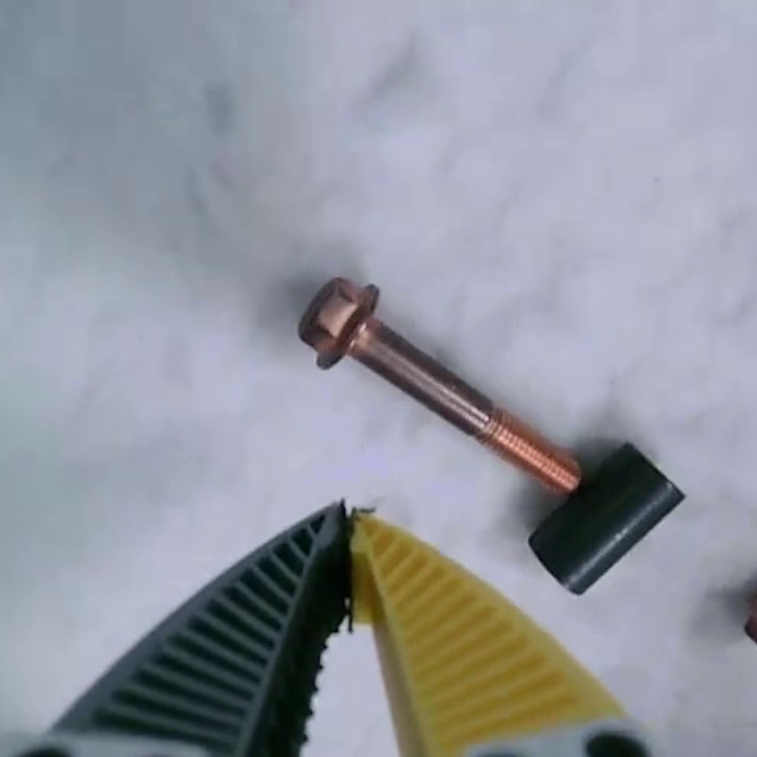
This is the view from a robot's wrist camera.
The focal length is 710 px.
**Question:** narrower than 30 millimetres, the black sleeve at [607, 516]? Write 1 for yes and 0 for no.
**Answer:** 1

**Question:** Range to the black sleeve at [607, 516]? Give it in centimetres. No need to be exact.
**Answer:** The camera is 16 centimetres from the black sleeve at [607, 516].

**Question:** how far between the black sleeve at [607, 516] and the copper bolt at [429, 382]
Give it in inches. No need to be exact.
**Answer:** Straight line: 2 inches.

